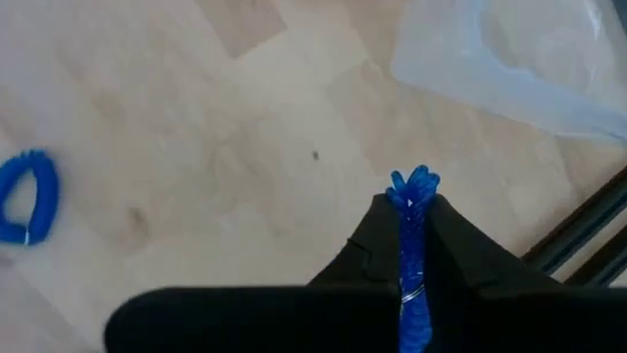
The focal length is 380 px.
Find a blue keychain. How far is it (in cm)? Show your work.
Location: (28, 233)
Opposite edges: (28, 151), (28, 244)
Size in the image = 244 − 151 = 93 px
True size ≈ 6.0 cm
Depth = focal length × true size / size in the image = 380 × 6.0 / 93 = 24.5 cm
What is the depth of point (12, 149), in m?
0.239
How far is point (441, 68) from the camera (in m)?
0.331
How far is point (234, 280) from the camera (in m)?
0.287
